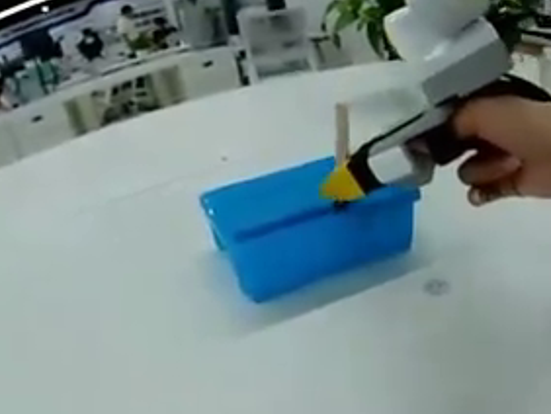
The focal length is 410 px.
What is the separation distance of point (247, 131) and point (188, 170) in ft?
0.568

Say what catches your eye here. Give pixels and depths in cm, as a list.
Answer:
- container (309, 225): 30.2 cm

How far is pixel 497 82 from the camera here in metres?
0.222

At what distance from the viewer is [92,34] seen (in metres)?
4.587

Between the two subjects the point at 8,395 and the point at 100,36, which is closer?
the point at 8,395

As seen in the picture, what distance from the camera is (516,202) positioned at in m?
0.403

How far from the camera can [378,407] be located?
0.701 ft

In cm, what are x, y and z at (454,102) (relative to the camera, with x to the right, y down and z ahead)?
(11.1, -6.6, 23.2)

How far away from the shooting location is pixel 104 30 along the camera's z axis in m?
4.629

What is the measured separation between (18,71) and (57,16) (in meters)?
0.885

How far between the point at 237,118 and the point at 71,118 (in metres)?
2.116

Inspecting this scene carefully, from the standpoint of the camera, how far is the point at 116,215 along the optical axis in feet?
1.629

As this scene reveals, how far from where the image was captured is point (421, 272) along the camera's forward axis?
0.321 meters

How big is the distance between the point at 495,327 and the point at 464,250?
94 mm

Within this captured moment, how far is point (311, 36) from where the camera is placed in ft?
9.174

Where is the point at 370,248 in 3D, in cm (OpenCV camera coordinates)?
(7.9, 3.2, 33.5)

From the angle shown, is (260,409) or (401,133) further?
(401,133)

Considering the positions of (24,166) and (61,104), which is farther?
(61,104)
